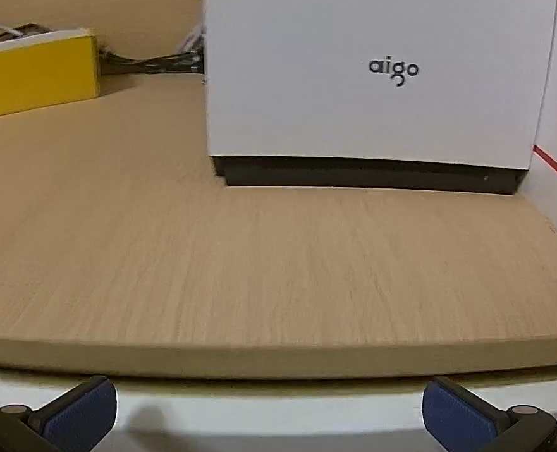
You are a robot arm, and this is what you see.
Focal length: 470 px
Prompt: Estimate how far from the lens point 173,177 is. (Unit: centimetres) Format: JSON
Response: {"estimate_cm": 30.0}

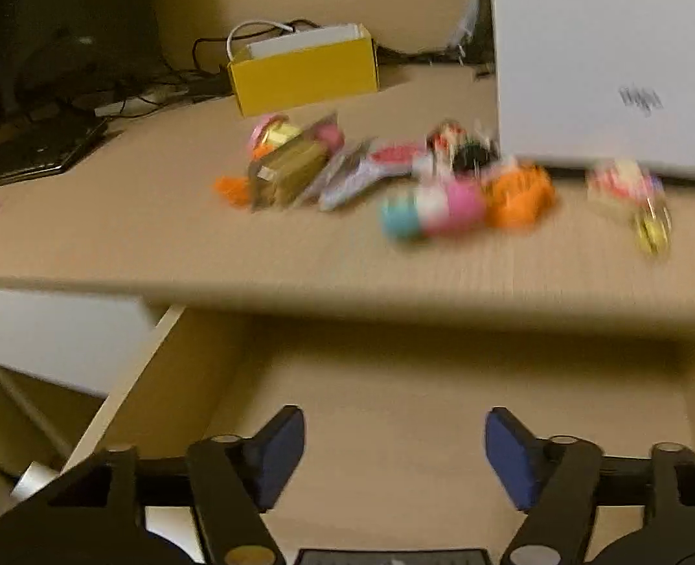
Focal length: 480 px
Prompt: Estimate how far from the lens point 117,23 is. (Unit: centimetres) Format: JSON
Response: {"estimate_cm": 67.3}

